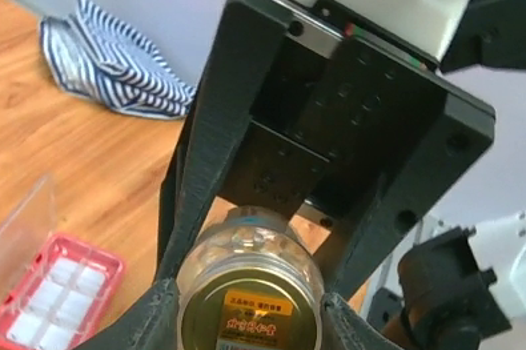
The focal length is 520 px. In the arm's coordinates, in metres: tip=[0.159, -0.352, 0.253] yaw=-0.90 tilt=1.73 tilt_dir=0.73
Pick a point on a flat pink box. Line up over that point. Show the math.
Flat pink box: at (52, 294)
Spot straight below the gripper: (254, 300)
Gap right in the image ≈ -0.079 m
Gap up in the image ≈ 0.169 m
Image right, in the arm's axes = (cos(yaw), sin(yaw)) = (cos(-0.90), sin(-0.90)) = (0.622, -0.783)
Image up, in the arm's axes = (-sin(yaw), cos(yaw)) = (0.783, 0.622)
Move = gap right · image right + gap up · image up = -0.079 · (0.622, -0.783) + 0.169 · (0.783, 0.622) = (0.083, 0.167) m
Target = tip + move = (0.159, -0.352) + (0.083, 0.167) = (0.242, -0.185) m
Length of the move = √(0.083² + 0.167²) = 0.186 m
Lined up before moving (within 0.02 m)? 0.186 ≥ 0.02, so no
